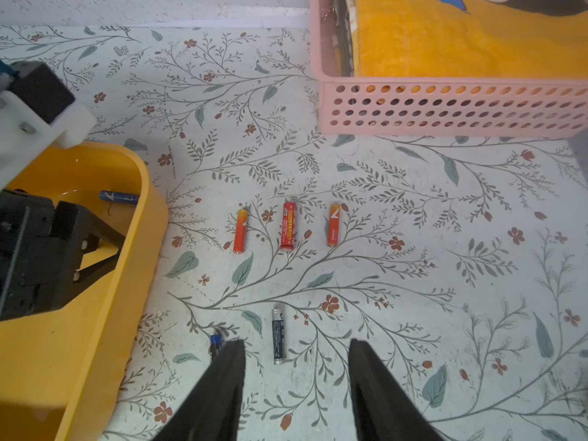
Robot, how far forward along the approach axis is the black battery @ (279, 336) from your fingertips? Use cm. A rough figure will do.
9

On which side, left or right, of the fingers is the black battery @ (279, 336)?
left

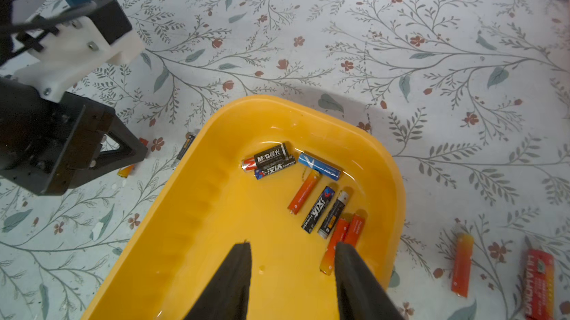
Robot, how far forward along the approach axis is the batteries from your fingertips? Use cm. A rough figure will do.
11

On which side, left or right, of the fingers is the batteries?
right

